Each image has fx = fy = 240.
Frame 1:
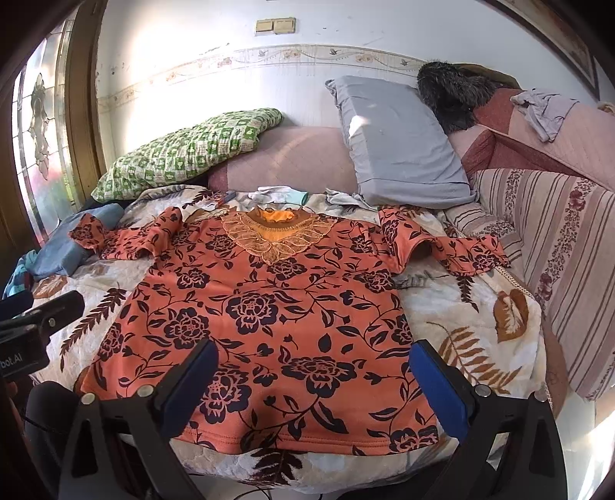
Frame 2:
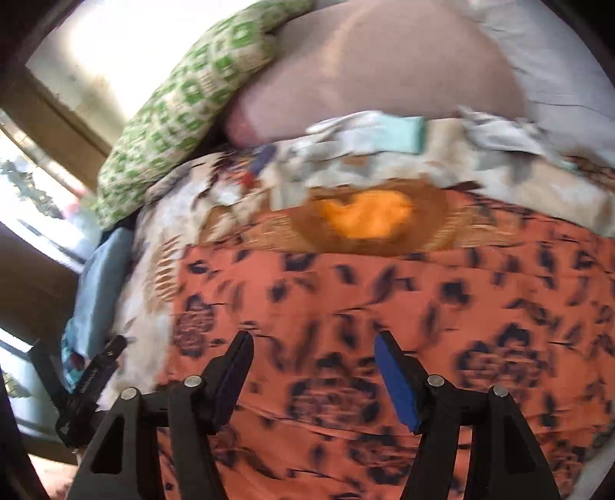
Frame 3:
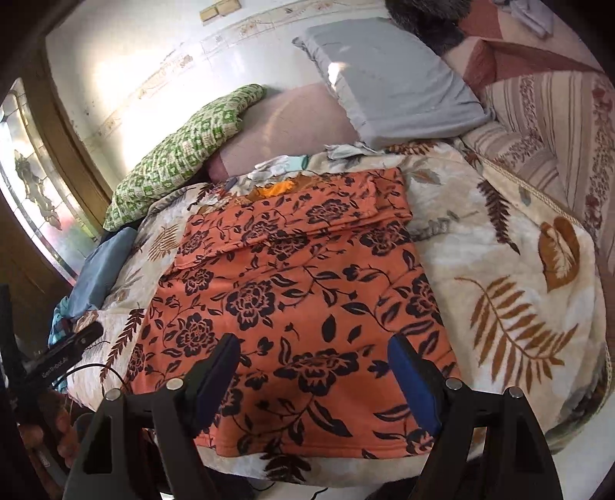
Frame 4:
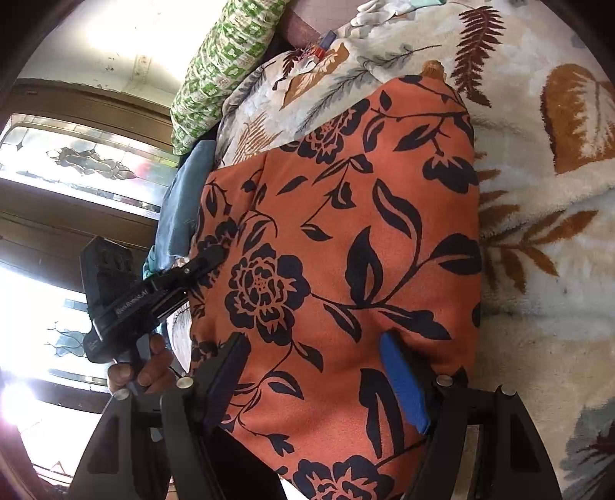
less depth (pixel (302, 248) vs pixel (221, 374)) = pixel (221, 374)
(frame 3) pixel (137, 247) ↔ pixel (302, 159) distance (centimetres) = 58.9
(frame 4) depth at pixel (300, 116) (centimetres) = 30.0
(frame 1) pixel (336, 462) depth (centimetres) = 19.8
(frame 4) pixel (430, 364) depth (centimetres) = 8.5
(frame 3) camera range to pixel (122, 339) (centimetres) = 35.3
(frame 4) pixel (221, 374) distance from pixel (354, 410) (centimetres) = 6.8
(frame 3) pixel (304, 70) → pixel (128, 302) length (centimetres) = 95.4
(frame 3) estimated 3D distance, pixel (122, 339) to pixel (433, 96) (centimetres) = 88.1
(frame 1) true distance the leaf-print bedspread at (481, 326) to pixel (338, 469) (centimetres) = 32.0
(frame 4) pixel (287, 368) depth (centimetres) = 13.5
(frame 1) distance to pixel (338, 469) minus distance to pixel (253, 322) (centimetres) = -13.0
